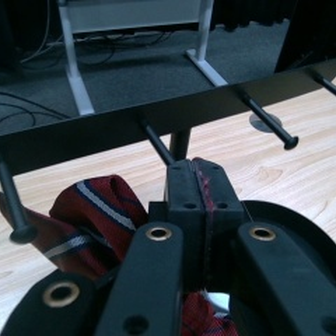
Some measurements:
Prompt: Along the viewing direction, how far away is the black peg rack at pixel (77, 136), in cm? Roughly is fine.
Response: 14

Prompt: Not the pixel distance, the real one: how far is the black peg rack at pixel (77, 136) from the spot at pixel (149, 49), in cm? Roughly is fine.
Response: 190

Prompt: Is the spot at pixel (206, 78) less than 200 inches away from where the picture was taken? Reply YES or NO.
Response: YES

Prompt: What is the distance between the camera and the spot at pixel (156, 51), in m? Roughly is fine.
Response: 1.89

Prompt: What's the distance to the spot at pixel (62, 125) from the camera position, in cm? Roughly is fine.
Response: 13

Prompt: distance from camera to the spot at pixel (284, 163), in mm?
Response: 402

